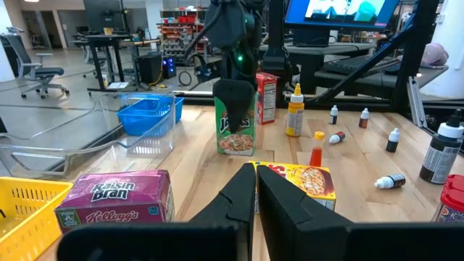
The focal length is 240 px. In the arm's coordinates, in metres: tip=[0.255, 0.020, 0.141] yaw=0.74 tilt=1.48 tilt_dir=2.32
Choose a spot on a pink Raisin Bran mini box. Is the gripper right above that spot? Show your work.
Pink Raisin Bran mini box: at (125, 196)
Where the gripper would land: below the picture
Offset right in the picture: about -0.094 m
Offset up in the picture: about 0.047 m
Picture right, in the arm's axes = (cos(yaw), sin(yaw)) = (cos(0.74), sin(0.74)) = (0.738, 0.674)
Picture up, in the arm's axes = (-sin(yaw), cos(yaw)) = (-0.674, 0.738)
Move = offset right * picture right + offset up * picture up = -0.094 * (0.738, 0.674) + 0.047 * (-0.674, 0.738) = (-0.101, -0.029) m
New position = tip + move = (0.255, 0.020) + (-0.101, -0.029) = (0.154, -0.009) m
Length of the move = sqrt((-0.101)^2 + (-0.029)^2) = 0.105 m
Lined up (within 0.02 m)? 0.105 >= 0.02, so no
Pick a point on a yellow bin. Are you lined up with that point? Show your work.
Yellow bin: at (31, 196)
Where the gripper would land: below the picture
Offset right in the picture: about -0.301 m
Offset up in the picture: about 0.165 m
Picture right, in the arm's axes = (cos(yaw), sin(yaw)) = (cos(0.74), sin(0.74)) = (0.738, 0.674)
Picture up, in the arm's axes = (-sin(yaw), cos(yaw)) = (-0.674, 0.738)
Move = offset right * picture right + offset up * picture up = -0.301 * (0.738, 0.674) + 0.165 * (-0.674, 0.738) = (-0.333, -0.081) m
New position = tip + move = (0.255, 0.020) + (-0.333, -0.081) = (-0.078, -0.061) m
Length of the move = sqrt((-0.333)^2 + (-0.081)^2) = 0.343 m
Lined up (within 0.02 m)? 0.343 >= 0.02, so no
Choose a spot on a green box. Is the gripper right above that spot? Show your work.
Green box: at (235, 144)
Where the gripper would land: below the picture
Offset right in the picture: about -0.012 m
Offset up in the picture: about 0.343 m
Picture right, in the arm's axes = (cos(yaw), sin(yaw)) = (cos(0.74), sin(0.74)) = (0.738, 0.674)
Picture up, in the arm's axes = (-sin(yaw), cos(yaw)) = (-0.674, 0.738)
Move = offset right * picture right + offset up * picture up = -0.012 * (0.738, 0.674) + 0.343 * (-0.674, 0.738) = (-0.240, 0.245) m
New position = tip + move = (0.255, 0.020) + (-0.240, 0.245) = (0.015, 0.265) m
Length of the move = sqrt((-0.240)^2 + 0.245^2) = 0.343 m
Lined up (within 0.02 m)? 0.343 >= 0.02, so no
